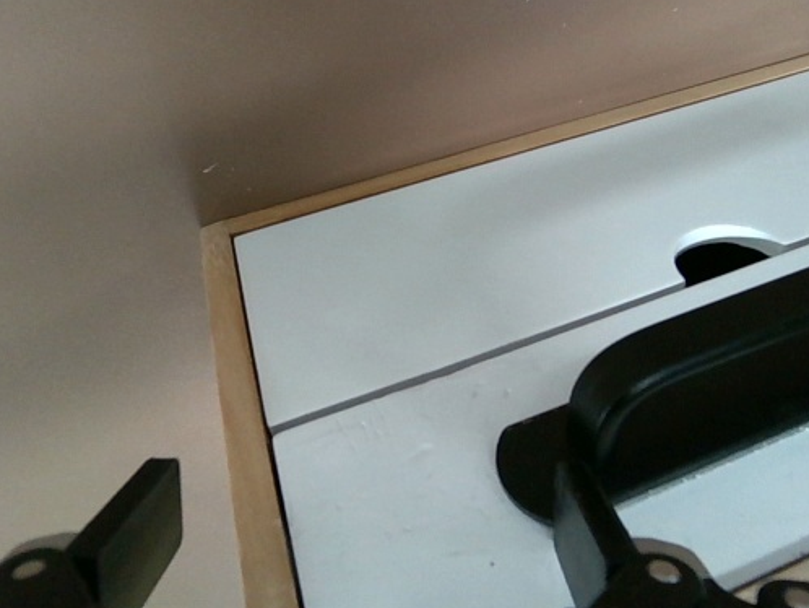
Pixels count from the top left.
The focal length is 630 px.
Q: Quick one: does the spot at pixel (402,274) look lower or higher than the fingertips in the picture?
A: higher
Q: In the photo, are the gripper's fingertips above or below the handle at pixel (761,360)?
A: below
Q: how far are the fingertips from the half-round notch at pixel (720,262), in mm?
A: 143 millimeters
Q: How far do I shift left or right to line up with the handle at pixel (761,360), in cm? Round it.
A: 10 centimeters to the right
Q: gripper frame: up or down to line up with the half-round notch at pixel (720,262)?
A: up
